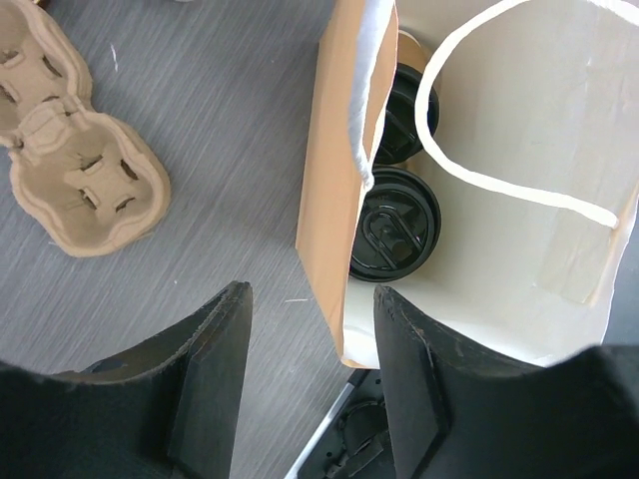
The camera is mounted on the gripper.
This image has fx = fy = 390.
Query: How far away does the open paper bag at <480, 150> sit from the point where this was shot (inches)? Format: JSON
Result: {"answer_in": 11.0}
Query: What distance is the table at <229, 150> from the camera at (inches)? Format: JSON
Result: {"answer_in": 15.3}
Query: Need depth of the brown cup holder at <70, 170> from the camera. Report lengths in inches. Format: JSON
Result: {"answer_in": 13.5}
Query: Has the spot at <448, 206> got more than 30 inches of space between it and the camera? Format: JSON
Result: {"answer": false}
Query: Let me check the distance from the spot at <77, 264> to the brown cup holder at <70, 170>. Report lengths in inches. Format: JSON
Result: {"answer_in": 3.8}
